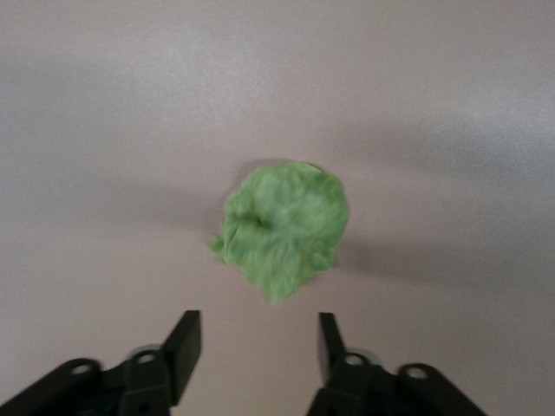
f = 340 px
how far ahead along the gripper direction is the wrinkled green lettuce at 286,218
A rough figure will do. 0.13m along the approach axis.
sideways and vertical correction to aim the gripper at the wrinkled green lettuce at 286,218? A rough figure will do. Move 0.02m right and 0.05m up.
